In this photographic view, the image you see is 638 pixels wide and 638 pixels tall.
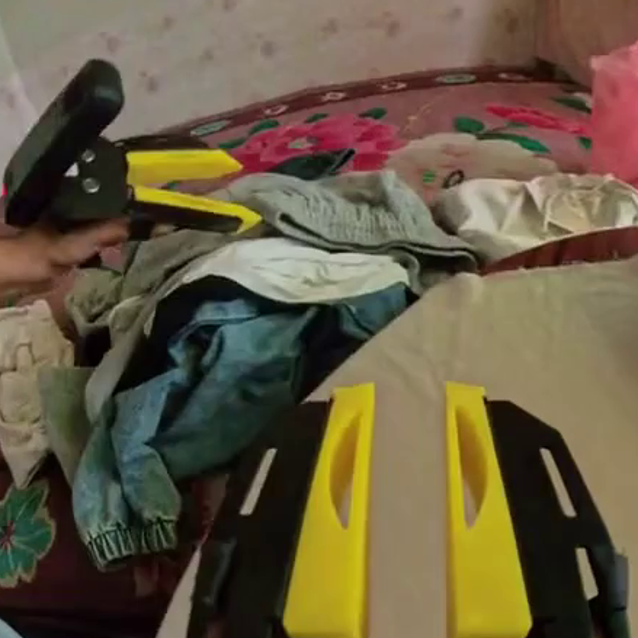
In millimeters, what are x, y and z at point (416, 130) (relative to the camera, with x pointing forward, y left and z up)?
(1276, -297, 639)

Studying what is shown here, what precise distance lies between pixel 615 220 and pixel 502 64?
1.758 metres

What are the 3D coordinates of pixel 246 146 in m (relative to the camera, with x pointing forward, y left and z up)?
(1.498, 0.289, 0.651)

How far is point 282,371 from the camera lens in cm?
45.6

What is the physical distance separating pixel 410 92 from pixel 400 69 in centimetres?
36.7

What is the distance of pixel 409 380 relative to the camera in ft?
1.273

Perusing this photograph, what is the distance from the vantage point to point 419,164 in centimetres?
104.2

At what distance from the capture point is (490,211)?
26.72 inches

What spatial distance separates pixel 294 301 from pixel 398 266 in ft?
0.547

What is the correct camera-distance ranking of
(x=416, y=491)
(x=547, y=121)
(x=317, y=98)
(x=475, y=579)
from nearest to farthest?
1. (x=475, y=579)
2. (x=416, y=491)
3. (x=547, y=121)
4. (x=317, y=98)

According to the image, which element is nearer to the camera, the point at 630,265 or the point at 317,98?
the point at 630,265

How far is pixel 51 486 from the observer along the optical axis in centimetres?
54.7

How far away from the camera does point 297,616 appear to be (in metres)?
0.056

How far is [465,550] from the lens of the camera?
6.2cm

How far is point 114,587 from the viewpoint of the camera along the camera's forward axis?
402mm

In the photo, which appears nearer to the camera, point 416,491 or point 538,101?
point 416,491

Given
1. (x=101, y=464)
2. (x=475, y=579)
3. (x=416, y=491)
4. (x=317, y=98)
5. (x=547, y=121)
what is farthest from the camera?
(x=317, y=98)

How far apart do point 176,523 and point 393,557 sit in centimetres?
26.7

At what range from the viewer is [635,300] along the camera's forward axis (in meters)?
0.395

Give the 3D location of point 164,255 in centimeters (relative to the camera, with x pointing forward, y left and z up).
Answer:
(56.8, 21.9, 9.4)

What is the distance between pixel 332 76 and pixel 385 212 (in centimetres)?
169.1

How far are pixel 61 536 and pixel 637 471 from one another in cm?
71.3

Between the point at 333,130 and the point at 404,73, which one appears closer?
the point at 333,130
